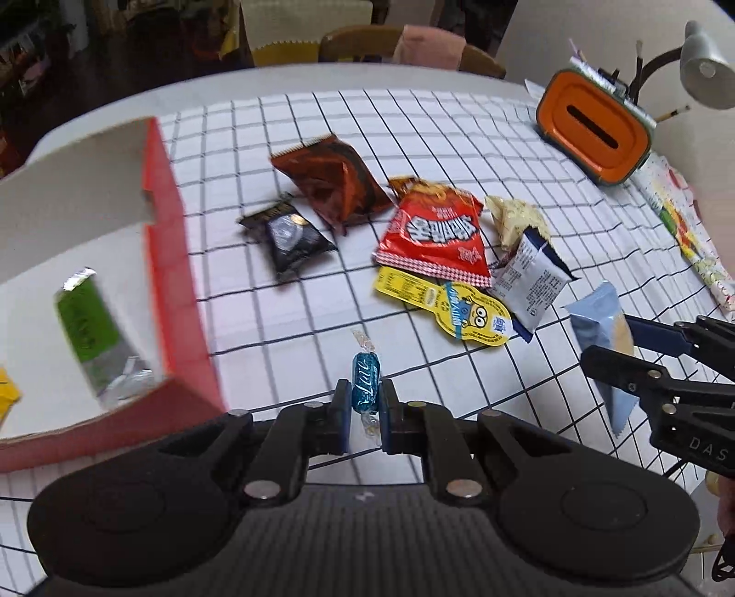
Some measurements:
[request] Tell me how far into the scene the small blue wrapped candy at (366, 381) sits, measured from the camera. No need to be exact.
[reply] approximately 6 inches
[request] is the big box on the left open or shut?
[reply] it's open at the top, so you can see inside.
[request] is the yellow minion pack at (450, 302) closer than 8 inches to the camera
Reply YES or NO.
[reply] NO
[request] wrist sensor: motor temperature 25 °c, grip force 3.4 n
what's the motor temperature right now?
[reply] the motor temperature is 25 °c.
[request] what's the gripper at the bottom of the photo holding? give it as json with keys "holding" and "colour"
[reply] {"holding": "small twist-wrapped sweet", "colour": "teal"}
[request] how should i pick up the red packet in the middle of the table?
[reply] gently, so the contents don't get crushed
